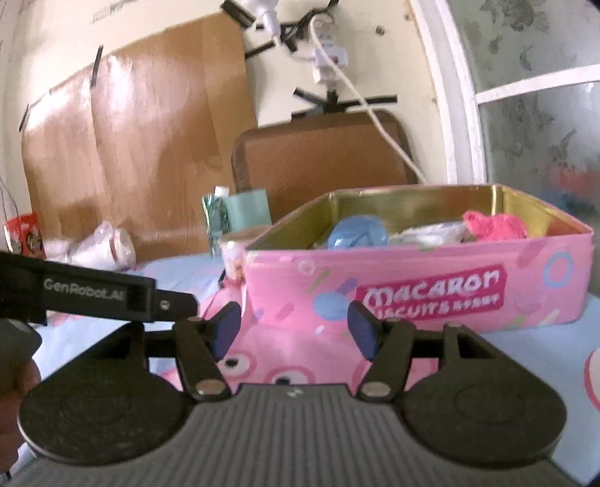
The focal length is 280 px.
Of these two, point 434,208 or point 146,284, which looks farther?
point 434,208

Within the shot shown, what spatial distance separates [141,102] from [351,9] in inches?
21.11

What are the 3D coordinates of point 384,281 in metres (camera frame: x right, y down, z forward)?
(0.062, 0.029, 0.180)

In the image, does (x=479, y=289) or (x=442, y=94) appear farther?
(x=442, y=94)

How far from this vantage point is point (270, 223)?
52.1cm

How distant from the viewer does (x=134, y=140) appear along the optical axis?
54.7cm

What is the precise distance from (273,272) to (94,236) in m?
0.546

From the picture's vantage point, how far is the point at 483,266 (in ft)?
0.492

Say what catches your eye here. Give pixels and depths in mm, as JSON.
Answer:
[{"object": "soft blue pouch", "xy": [356, 233], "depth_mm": 251}, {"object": "white packet", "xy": [428, 233], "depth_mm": 296}]

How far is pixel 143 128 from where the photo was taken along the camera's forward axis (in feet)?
1.766

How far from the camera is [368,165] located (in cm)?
53.4

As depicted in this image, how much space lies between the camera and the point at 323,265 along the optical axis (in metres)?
0.195

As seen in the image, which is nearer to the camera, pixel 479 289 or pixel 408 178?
pixel 479 289

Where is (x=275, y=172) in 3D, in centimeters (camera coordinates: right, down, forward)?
(-3.5, -13.3, 54.8)

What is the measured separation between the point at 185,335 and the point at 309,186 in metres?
0.493

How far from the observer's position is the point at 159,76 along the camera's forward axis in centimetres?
50.2

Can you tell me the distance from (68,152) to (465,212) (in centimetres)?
94.0

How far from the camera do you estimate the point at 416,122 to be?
54.1 centimetres
